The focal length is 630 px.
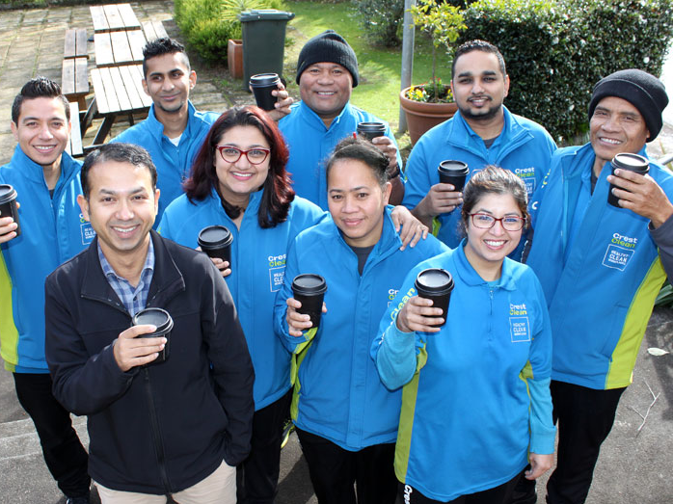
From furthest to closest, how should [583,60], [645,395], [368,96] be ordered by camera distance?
[368,96] > [583,60] > [645,395]

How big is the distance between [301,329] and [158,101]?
6.64 feet

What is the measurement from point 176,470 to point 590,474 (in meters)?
2.14

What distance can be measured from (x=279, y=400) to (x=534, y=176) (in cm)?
194

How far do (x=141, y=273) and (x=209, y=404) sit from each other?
0.64m

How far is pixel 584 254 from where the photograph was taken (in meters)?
3.10

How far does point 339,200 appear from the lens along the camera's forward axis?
111 inches

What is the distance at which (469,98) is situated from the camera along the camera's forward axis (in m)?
3.65

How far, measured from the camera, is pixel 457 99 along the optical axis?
147 inches

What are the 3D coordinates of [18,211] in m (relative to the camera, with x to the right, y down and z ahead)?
(-1.60, -0.20, 3.13)

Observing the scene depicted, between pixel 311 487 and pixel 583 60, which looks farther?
pixel 583 60

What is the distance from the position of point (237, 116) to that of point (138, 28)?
9.30 metres

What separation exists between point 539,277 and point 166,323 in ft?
6.42

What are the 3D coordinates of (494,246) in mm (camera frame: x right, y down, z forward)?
(658, -24, 2631)

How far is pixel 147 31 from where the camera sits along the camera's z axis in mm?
10978

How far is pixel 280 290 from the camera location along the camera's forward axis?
3065 mm

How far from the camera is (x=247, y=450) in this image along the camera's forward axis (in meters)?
2.83

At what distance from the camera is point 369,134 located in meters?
3.62

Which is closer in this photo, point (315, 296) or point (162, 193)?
point (315, 296)

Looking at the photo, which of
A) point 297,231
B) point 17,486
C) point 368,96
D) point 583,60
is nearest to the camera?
point 297,231

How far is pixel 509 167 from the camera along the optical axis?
3712 mm

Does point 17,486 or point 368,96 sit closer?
point 17,486

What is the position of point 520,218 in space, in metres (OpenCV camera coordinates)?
(0.78, -0.14, 2.67)
